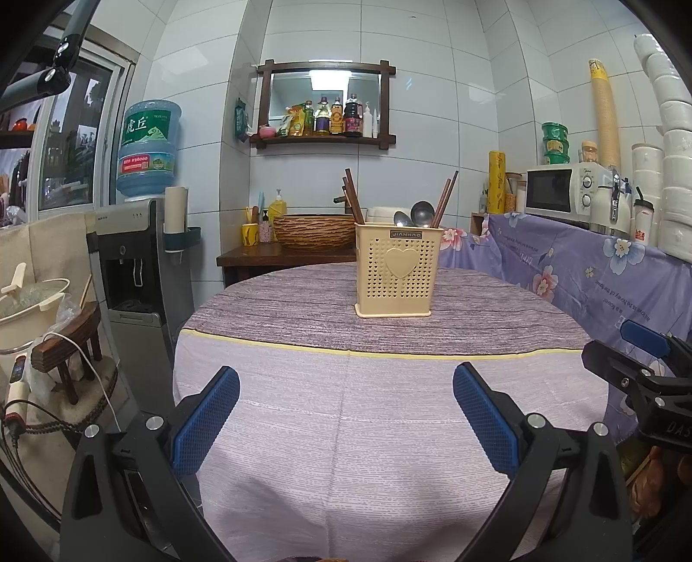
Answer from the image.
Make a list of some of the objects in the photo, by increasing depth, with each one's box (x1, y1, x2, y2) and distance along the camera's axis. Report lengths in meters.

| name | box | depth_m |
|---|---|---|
| brown wooden chopstick | [345, 168, 365, 224] | 0.413 |
| beige plastic utensil holder | [355, 224, 443, 318] | 0.423 |
| metal spoon | [410, 201, 435, 228] | 0.458 |
| metal spoon | [394, 211, 415, 227] | 0.468 |
| blue water jug | [116, 100, 181, 198] | 0.662 |
| black water dispenser | [96, 198, 199, 415] | 0.748 |
| brown wicker basket | [273, 214, 355, 250] | 0.995 |
| wood framed mirror | [250, 59, 396, 150] | 1.149 |
| yellow cup | [241, 223, 259, 246] | 1.211 |

